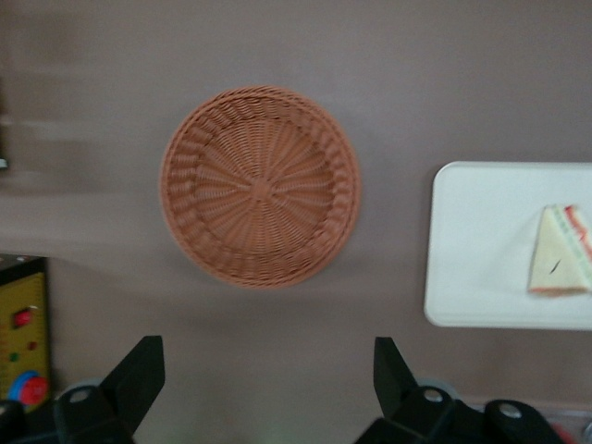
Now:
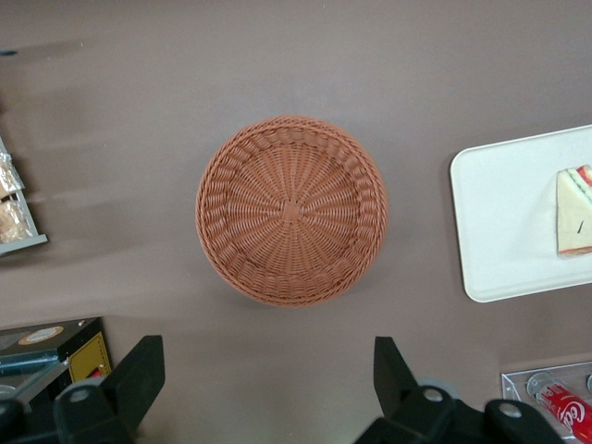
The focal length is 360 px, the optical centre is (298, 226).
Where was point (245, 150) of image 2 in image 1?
[226, 114]
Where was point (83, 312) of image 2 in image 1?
[29, 249]
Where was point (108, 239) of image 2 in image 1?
[70, 178]
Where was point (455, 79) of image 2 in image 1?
[458, 87]
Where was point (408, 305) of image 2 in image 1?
[363, 312]
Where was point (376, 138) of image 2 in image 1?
[364, 131]
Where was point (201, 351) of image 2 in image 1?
[141, 315]
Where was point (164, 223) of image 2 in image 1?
[130, 174]
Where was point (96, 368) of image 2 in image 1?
[27, 308]
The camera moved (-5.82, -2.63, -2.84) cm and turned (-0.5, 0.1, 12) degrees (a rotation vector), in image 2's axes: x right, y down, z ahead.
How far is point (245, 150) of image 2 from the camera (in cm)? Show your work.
Match in image 1: (226, 114)
Lens distortion: small
With the camera's turn undone = (226, 114) rotated by (0.5, -0.1, -12) degrees = (203, 128)
Disparity in x = 203 - 245 = -42 px
Pixels from centre = 203 - 298 = -95 px
Depth = (focal length * move right - pixels from centre * move ahead) / disparity = (360 * (-5.82) - (-95) * (-2.84)) / (-42) = (-2095.2 - 269.8) / (-42) = -2365 / (-42) = 56.3 cm
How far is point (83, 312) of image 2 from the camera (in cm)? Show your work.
Match in image 1: (29, 249)
Lens distortion: small
With the camera's turn undone = (29, 249) rotated by (0.5, -0.1, -12) degrees = (39, 301)
Disparity in x = 39 - 83 = -44 px
Pixels from centre = 39 - 298 = -259 px
Depth = (focal length * move right - pixels from centre * move ahead) / disparity = (360 * (-5.82) - (-259) * (-2.84)) / (-44) = (-2095.2 - 735.56) / (-44) = -2830.76 / (-44) = 64.3 cm
